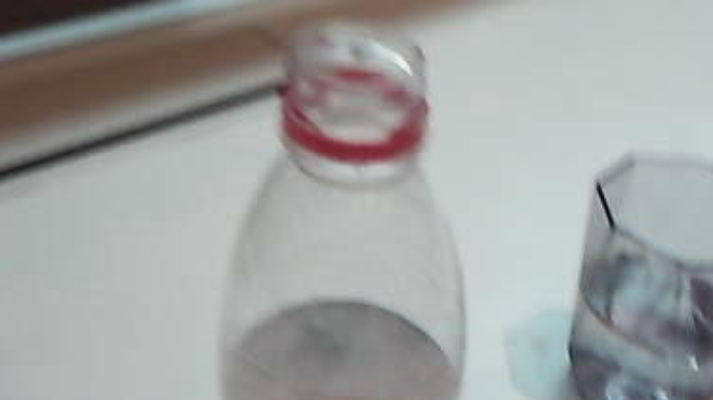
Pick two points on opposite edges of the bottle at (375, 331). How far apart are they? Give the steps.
Physical size ≈ 6.0 cm
Edges: (226, 306), (463, 346)
Apparent size = √((463 - 226)² + (346 - 306)²) = 240 px
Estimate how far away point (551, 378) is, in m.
0.42
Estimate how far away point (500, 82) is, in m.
0.67
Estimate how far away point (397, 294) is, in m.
0.20
